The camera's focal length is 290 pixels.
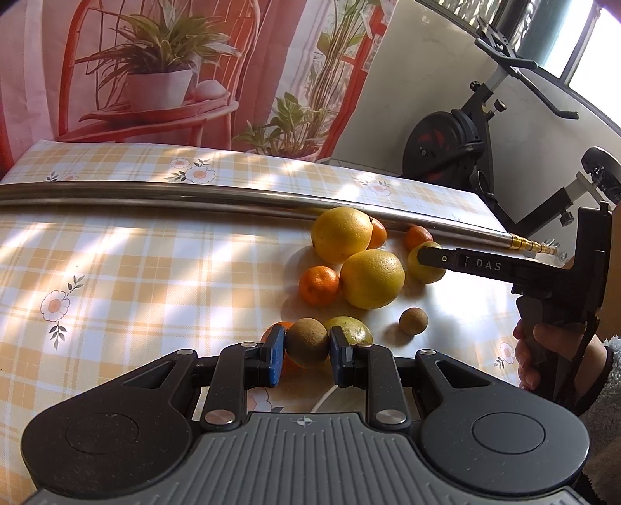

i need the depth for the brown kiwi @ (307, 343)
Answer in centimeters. 13.5
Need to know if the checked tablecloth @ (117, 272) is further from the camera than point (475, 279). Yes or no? no
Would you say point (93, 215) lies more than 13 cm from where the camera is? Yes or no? yes
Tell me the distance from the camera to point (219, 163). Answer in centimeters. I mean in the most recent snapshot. 36.3
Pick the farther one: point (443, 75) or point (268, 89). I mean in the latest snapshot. point (443, 75)
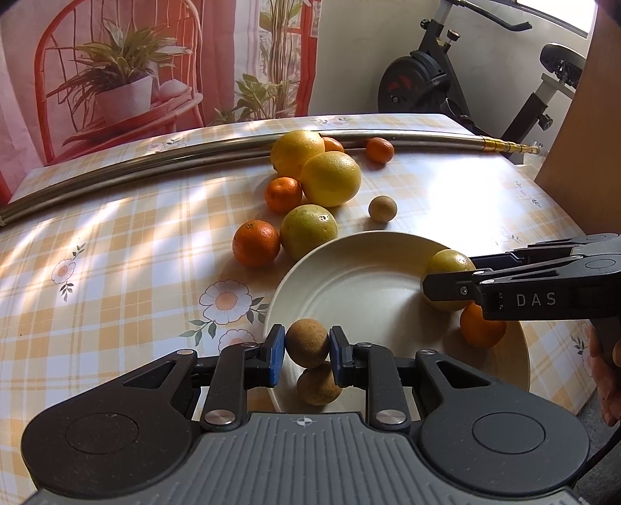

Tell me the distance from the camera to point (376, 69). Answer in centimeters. 125.3
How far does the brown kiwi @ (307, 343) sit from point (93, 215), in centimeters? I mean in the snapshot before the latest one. 26.4
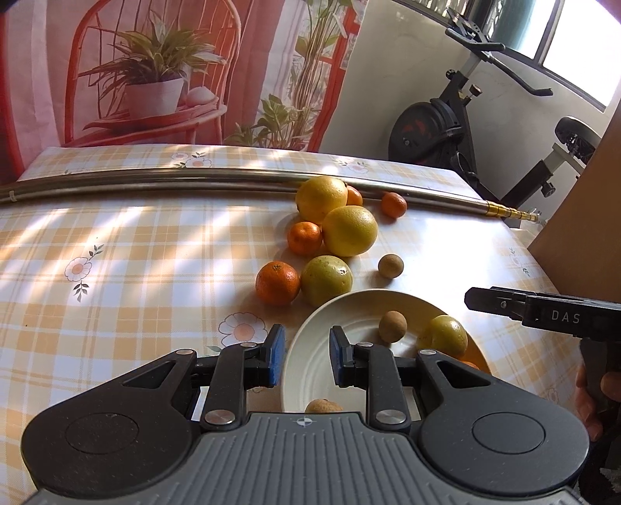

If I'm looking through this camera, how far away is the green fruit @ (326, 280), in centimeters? 24.2
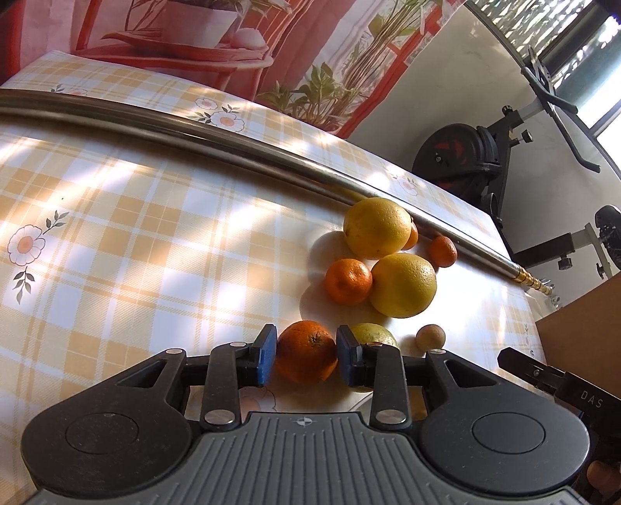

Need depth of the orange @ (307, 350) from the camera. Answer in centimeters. 14.1
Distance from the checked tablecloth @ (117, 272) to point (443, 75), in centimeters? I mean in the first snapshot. 158.9
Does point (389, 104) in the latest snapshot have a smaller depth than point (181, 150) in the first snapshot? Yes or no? no
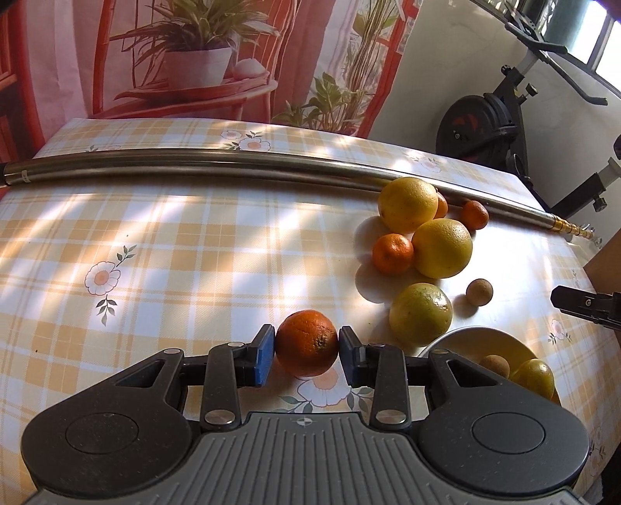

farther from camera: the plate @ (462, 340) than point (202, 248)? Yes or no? no
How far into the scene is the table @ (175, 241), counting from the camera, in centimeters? 21.7
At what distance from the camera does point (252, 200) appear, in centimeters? 26.3
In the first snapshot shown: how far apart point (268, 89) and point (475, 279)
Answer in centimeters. 64.0
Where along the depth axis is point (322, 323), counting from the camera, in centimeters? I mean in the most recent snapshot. 14.2
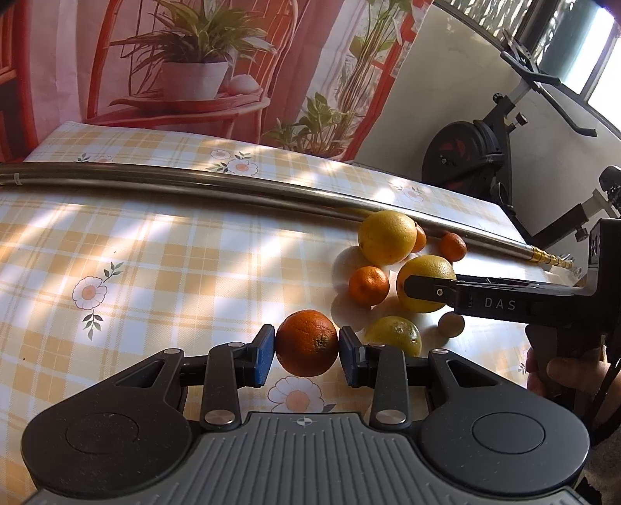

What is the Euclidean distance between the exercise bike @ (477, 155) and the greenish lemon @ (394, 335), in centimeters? 116.5
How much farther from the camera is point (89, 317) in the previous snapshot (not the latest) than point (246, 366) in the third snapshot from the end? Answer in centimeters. 6.3
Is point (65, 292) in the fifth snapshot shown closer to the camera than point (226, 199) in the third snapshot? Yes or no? yes
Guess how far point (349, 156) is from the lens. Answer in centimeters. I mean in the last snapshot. 104.7
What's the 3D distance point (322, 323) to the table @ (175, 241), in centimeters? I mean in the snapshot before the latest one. 14.3
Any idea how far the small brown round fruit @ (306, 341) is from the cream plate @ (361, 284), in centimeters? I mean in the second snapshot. 10.0
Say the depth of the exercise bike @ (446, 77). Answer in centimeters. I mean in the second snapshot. 87.8
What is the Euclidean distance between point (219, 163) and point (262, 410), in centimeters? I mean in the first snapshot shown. 30.8
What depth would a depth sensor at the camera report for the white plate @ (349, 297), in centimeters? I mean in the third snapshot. 24.3
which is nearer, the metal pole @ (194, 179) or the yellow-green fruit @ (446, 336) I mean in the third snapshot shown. yellow-green fruit
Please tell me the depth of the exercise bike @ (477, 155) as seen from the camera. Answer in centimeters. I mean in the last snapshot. 101.1
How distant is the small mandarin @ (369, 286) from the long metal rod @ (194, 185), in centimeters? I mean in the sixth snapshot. 18.8
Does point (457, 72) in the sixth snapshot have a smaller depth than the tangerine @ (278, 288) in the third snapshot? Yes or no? no
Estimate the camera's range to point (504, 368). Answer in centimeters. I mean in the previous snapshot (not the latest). 17.4
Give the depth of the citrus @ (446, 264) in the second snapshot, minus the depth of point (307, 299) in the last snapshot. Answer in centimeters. -5.0
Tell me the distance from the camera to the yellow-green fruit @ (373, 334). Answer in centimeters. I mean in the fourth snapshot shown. 17.3
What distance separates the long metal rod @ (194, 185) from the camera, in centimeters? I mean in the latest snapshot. 26.3
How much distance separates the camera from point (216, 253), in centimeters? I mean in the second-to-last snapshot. 21.9
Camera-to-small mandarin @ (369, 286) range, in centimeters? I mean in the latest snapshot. 23.9
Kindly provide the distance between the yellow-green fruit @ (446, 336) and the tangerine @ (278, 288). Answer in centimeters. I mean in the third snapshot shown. 14.7
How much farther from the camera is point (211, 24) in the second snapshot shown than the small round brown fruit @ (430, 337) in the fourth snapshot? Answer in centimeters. 27.1
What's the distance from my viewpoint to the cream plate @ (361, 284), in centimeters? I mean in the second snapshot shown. 22.4
